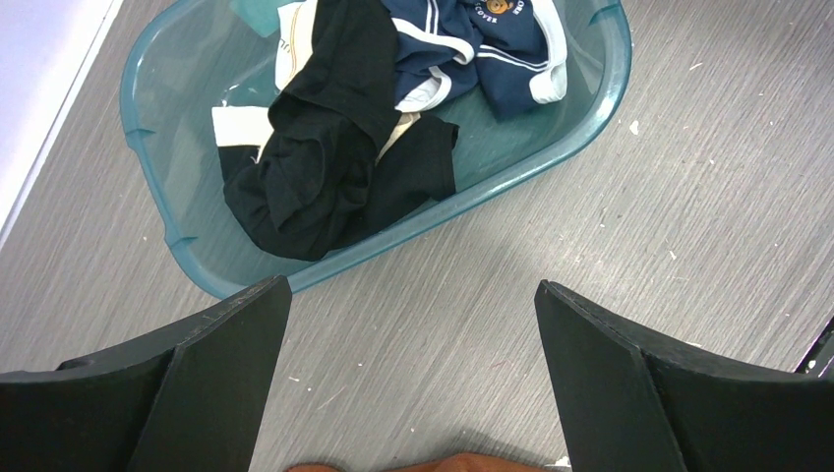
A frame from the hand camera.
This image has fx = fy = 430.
> Is there more horizontal room between the bin at x=201, y=59 and the right edge of the photo than between it and the left edge?
a. no
b. yes
b.
> Moving the bin at x=201, y=59 which way, right or left, would make it less off-centre in the picture?
a. right
b. left
a.
